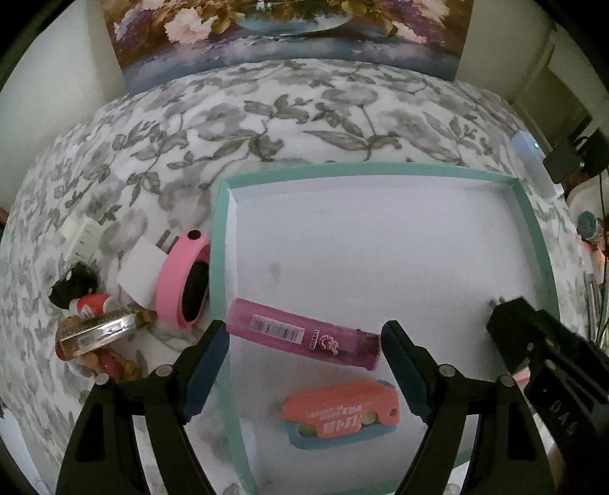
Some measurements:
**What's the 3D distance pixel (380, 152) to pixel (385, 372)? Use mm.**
185 mm.

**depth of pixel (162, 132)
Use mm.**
212 mm.

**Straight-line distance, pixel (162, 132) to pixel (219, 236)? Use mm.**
195 mm.

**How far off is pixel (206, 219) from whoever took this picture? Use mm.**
175 mm.

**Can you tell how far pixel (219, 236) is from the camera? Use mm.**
142 mm.

